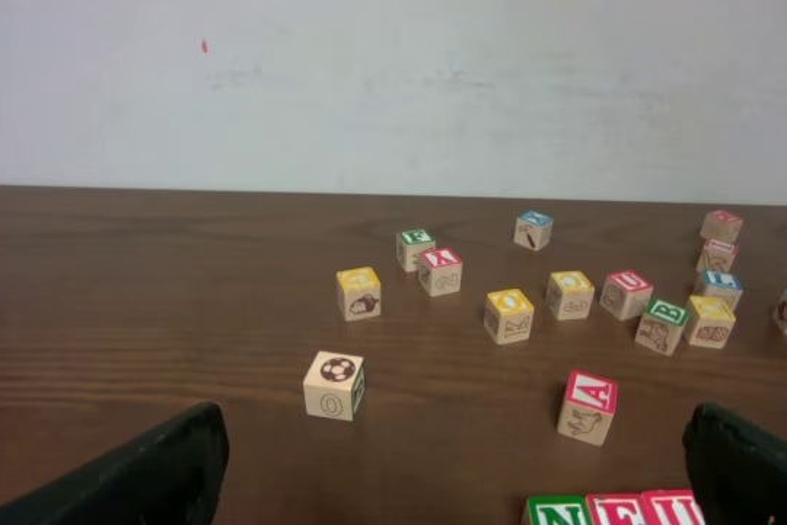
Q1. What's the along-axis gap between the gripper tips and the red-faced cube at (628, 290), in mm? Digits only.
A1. 278

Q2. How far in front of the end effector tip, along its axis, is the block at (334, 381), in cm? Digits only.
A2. 16

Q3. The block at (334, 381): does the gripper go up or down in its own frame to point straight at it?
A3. down

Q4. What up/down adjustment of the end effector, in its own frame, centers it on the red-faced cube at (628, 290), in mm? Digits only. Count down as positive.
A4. 125

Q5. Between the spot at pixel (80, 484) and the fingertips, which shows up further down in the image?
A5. the spot at pixel (80, 484)

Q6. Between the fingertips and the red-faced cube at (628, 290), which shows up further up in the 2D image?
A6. the red-faced cube at (628, 290)

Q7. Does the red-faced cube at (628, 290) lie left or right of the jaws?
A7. right

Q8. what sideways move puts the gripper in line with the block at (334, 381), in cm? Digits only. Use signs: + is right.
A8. -7

